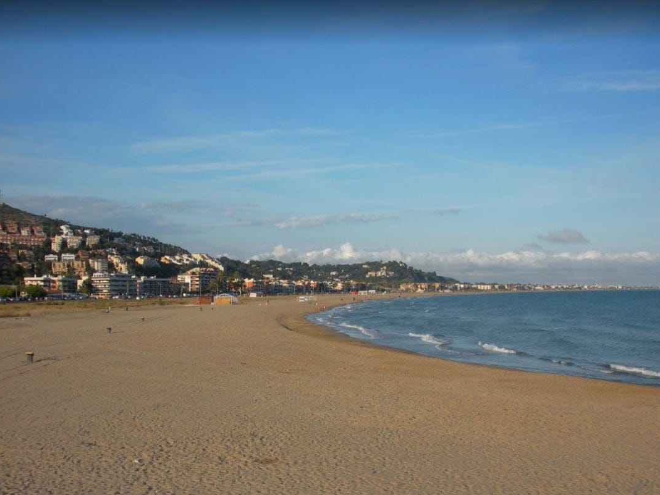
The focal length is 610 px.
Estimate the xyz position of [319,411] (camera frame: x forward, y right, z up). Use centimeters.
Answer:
(1057, -19, -283)

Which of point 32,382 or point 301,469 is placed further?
point 32,382

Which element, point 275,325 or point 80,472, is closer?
point 80,472

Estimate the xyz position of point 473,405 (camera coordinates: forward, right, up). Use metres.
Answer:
(11.64, 2.71, -2.99)

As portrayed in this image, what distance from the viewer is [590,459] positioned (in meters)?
8.09

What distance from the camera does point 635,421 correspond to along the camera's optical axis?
1070cm

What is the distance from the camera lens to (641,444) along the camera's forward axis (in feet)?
29.5

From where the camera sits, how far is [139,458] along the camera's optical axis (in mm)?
7425

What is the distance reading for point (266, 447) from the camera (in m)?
8.13

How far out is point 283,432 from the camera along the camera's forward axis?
8.98m

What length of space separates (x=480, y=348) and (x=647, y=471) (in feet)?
59.5

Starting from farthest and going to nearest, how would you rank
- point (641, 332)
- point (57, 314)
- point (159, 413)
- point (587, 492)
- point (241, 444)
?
point (57, 314) → point (641, 332) → point (159, 413) → point (241, 444) → point (587, 492)

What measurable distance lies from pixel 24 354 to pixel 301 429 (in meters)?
12.4

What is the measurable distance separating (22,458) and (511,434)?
6790 mm

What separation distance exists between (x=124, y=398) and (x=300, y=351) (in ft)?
34.4

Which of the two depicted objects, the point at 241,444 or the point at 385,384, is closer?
the point at 241,444

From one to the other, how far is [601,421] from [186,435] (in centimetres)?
695

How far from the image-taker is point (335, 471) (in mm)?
7171

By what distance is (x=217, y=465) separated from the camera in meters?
7.29

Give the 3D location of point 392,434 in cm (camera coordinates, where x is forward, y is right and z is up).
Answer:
(909, 92, -277)

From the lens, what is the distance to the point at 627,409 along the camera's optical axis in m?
11.8

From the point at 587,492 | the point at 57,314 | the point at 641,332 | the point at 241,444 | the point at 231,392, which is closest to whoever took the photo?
the point at 587,492

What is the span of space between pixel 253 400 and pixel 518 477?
556cm
